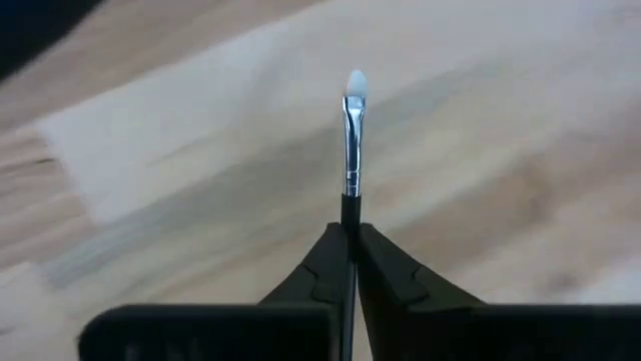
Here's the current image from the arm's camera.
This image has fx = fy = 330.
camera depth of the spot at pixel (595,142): 15.6 cm
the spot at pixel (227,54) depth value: 12.4 cm
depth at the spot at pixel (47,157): 12.0 cm
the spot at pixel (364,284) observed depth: 8.9 cm
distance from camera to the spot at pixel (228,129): 12.8 cm
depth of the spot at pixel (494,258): 15.7 cm
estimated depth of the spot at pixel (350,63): 13.1 cm
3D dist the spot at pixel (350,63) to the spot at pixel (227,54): 4.8 cm
